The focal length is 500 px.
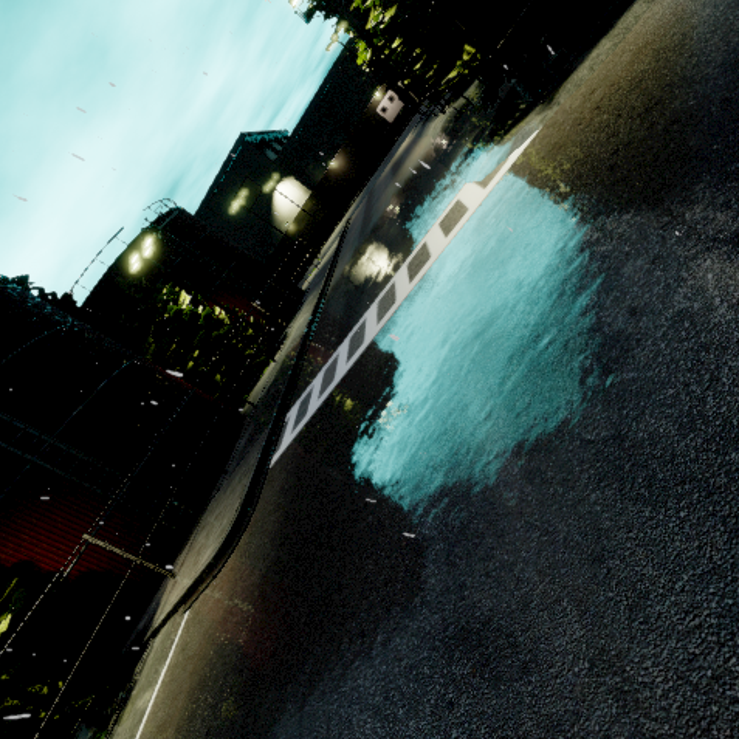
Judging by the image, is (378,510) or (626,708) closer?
(626,708)

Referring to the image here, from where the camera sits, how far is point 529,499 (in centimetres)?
414

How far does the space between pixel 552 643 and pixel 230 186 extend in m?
70.2

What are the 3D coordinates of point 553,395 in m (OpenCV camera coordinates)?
(1.77, 0.25, 4.66)

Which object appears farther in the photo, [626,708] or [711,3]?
[711,3]

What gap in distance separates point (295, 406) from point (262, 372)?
60.8 feet

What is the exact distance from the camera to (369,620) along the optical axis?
5.25m

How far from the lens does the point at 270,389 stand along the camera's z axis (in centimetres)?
2452

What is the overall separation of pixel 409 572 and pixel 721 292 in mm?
3783

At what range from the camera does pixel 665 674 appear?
2.50 metres

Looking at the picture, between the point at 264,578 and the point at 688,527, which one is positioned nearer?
the point at 688,527

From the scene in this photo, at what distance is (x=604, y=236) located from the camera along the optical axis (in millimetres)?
5498

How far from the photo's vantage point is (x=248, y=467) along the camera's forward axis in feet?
52.0

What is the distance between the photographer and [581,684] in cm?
286

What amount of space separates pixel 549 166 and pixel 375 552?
6918 mm

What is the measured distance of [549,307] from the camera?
5681 mm

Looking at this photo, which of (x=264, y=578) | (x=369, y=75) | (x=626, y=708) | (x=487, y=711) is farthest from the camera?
(x=369, y=75)

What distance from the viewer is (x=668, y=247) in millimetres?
4412

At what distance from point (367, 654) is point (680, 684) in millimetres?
3209

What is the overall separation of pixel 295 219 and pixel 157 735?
64.2 meters

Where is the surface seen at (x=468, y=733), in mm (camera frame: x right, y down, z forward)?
(683, 2485, 3362)

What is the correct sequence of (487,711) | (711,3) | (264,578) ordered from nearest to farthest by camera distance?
(487,711), (711,3), (264,578)

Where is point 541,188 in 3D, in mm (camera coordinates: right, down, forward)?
(2888, -3036, 8147)
